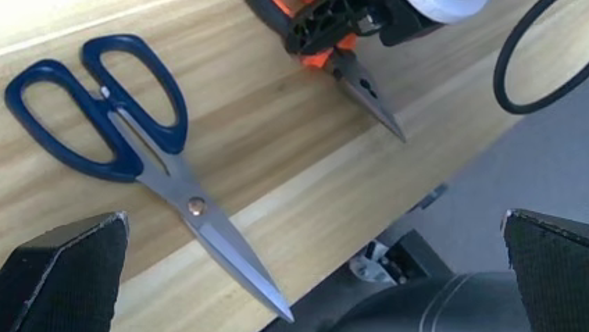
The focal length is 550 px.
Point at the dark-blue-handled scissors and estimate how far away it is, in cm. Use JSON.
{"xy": [114, 111], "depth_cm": 28.6}
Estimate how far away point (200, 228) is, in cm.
27.1
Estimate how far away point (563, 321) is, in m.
0.084
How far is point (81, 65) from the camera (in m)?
0.298
